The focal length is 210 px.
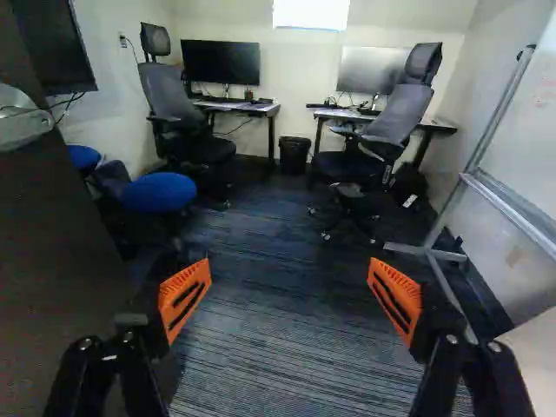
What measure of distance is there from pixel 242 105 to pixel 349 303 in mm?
2024

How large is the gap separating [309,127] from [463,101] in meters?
1.43

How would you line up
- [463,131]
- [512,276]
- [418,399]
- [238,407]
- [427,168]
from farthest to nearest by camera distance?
[427,168] → [463,131] → [512,276] → [238,407] → [418,399]

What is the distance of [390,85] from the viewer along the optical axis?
6.472 ft

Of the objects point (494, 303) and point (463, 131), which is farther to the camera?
point (463, 131)

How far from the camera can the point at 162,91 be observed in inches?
60.52

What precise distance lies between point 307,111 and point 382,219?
1.47 meters

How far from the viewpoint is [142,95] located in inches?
78.15

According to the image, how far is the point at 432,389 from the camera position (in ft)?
0.27

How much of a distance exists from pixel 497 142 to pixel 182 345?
1.74 meters

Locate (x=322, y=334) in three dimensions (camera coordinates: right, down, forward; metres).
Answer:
(0.182, 0.579, 1.023)

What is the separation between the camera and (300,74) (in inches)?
85.71

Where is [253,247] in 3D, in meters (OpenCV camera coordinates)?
(-0.235, 0.215, 1.488)

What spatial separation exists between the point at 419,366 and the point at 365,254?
70.3cm

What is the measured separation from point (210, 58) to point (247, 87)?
0.45 meters

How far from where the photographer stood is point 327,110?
2098 millimetres

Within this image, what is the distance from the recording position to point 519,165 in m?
0.81

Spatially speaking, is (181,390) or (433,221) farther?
(433,221)

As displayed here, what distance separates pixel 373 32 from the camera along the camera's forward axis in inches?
73.36

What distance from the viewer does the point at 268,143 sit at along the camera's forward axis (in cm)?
271.1

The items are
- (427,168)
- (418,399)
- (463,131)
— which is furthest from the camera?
(427,168)

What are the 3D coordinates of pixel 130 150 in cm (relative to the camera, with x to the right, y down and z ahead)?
(-149.0, -63.9, 197.9)

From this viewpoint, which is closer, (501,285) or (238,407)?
(238,407)
